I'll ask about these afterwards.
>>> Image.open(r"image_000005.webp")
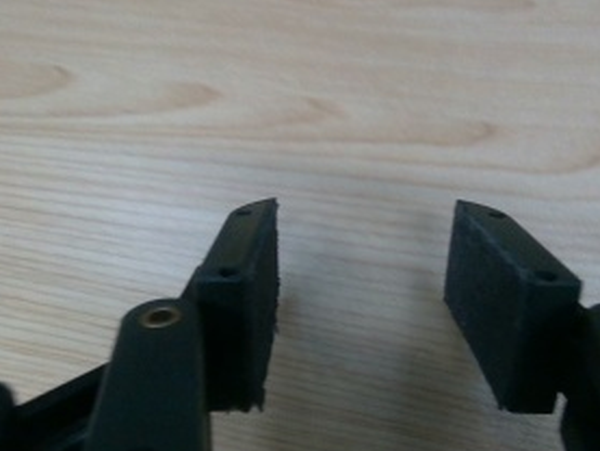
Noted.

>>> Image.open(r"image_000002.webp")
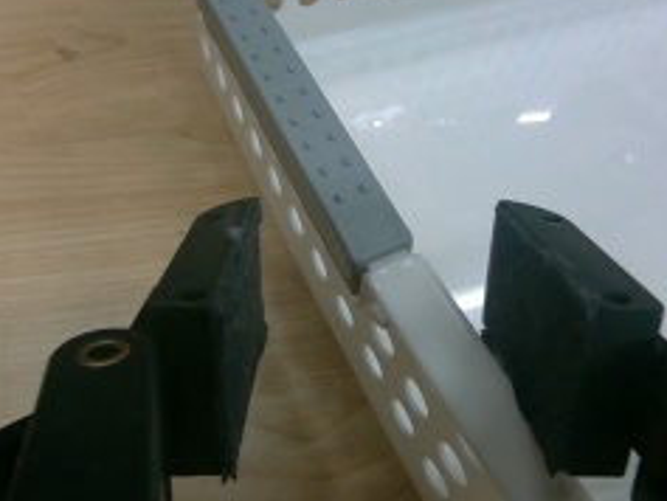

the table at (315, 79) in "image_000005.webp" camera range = 0.148 meters
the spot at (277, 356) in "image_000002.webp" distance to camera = 0.171 meters
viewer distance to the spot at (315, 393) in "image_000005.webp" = 0.105 meters
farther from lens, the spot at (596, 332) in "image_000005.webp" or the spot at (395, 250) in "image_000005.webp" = the spot at (395, 250) in "image_000005.webp"
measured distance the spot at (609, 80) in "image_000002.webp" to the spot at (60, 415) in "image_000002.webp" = 0.247 meters
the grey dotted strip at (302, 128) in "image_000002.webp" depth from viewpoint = 0.107 meters
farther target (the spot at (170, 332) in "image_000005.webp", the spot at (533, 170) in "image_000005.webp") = the spot at (533, 170) in "image_000005.webp"
